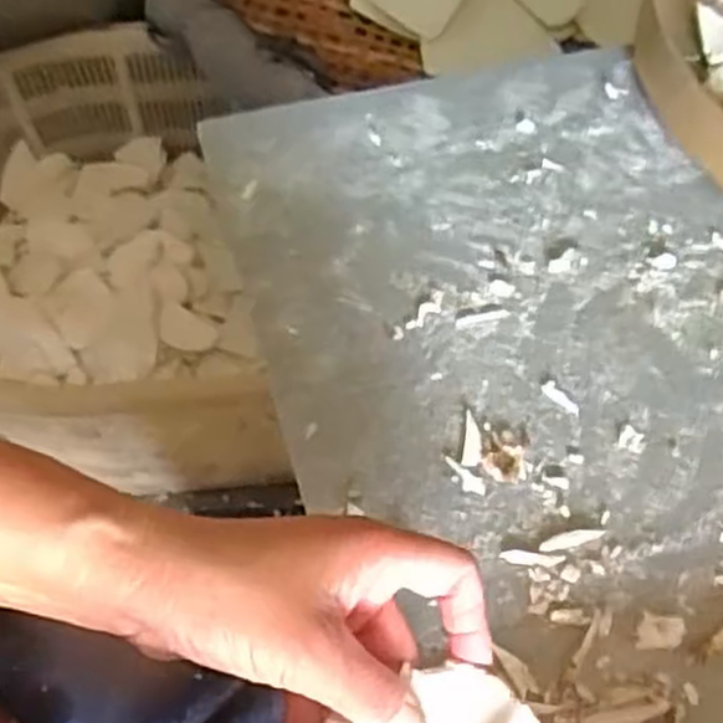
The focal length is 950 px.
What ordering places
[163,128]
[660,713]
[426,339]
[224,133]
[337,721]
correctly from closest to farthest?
[337,721]
[660,713]
[426,339]
[224,133]
[163,128]

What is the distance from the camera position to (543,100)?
0.580 m

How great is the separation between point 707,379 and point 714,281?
2.48 inches

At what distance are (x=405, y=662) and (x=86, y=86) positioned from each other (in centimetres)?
92.8

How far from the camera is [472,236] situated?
52.9cm

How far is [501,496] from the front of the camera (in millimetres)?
436

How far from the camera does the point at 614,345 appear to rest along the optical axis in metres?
0.482

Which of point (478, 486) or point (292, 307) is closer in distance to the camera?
point (478, 486)

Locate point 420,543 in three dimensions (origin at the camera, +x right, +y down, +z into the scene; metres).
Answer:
(0.021, 0.065, 0.329)

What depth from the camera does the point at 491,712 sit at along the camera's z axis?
0.325 meters

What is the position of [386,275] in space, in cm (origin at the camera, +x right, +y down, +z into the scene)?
(1.5, -4.3, 51.5)

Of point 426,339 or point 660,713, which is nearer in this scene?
point 660,713

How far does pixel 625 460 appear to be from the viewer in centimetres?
44.3

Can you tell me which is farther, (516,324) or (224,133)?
(224,133)

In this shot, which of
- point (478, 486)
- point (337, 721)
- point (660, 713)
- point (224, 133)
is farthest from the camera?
point (224, 133)

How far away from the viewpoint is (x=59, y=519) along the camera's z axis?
29.2 cm

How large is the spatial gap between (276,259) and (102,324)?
50.4cm

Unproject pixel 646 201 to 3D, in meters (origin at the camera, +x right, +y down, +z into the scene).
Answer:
(0.159, -0.086, 0.536)

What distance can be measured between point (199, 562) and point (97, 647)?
0.550 feet

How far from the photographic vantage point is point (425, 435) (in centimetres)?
45.8

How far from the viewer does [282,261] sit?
52.3 cm

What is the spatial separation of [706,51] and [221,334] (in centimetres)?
56.2

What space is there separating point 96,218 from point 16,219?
0.302 feet
